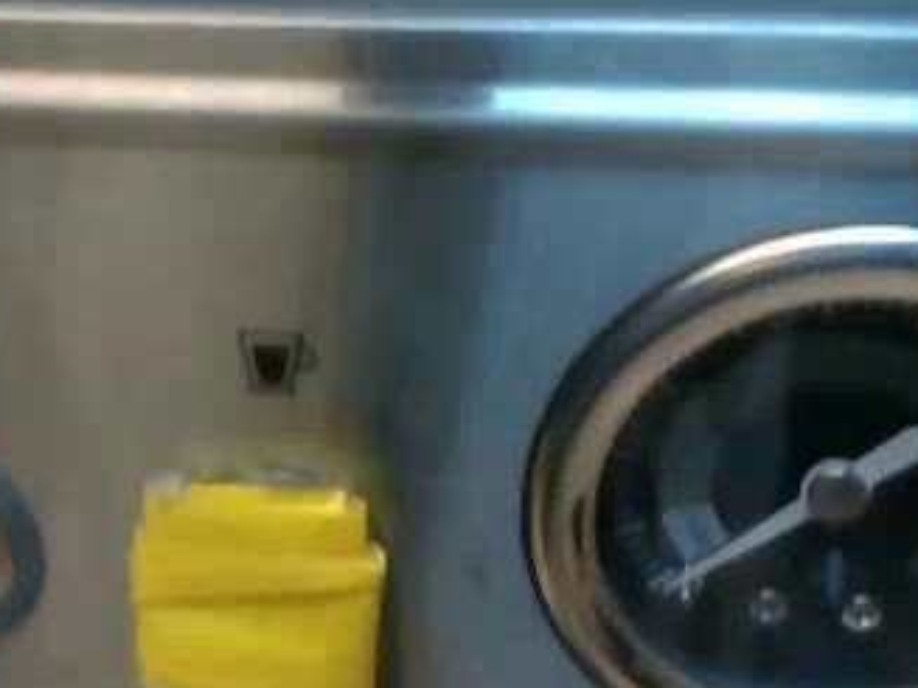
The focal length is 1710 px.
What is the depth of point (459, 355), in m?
0.129
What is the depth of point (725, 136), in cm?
11.7
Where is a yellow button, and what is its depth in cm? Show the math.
Location: (259, 596)
Endpoints: (131, 596), (383, 609)
Apparent size = √((383 - 131)² + (609 - 596)²) = 252 px
True size ≈ 2.1 cm
Depth = focal length × true size / apparent size = 1710 × 2.1 / 252 = 14.2 cm
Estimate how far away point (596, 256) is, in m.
0.123
